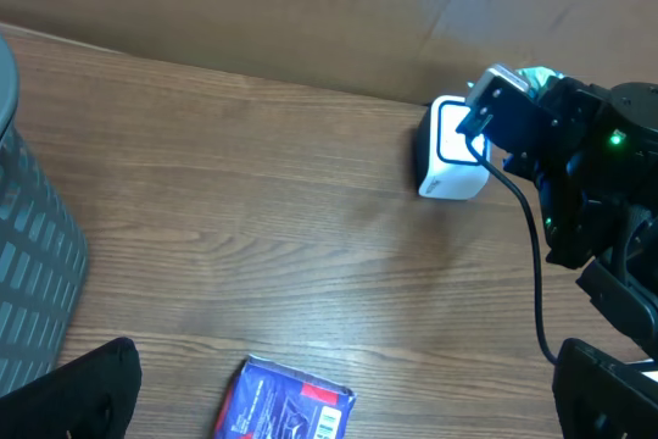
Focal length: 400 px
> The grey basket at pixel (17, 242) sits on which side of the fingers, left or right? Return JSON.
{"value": "left"}
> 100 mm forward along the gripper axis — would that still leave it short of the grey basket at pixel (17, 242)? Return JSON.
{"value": true}
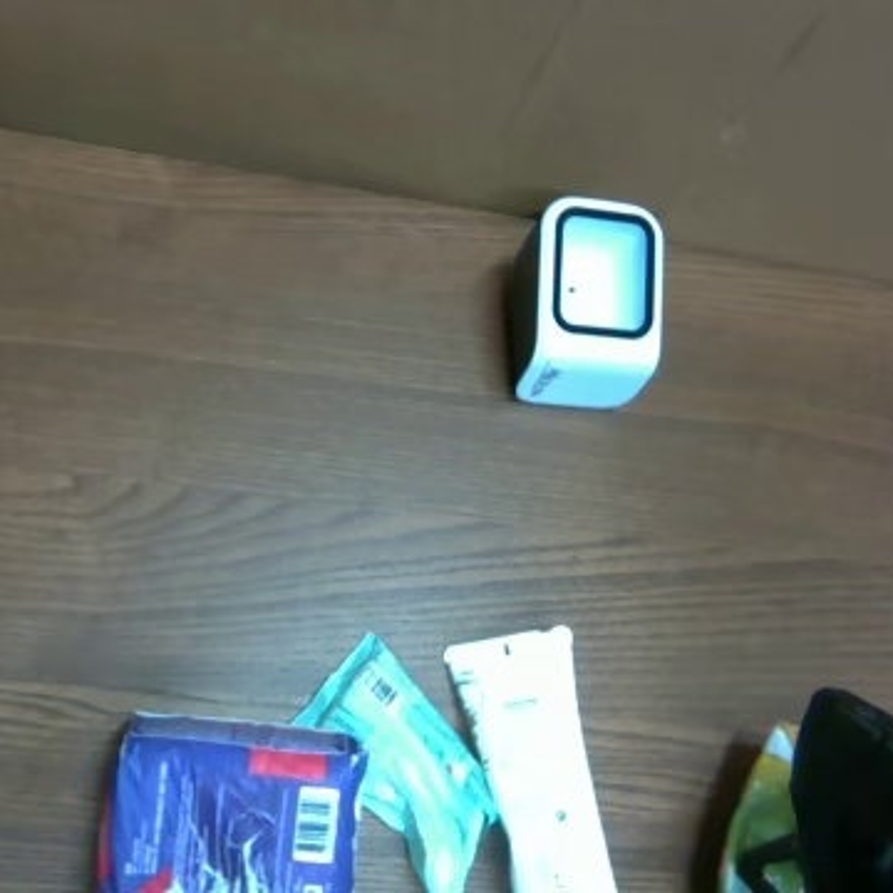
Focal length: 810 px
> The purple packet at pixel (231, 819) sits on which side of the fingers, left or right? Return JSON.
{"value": "left"}
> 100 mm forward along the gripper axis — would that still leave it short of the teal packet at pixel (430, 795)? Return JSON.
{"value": true}
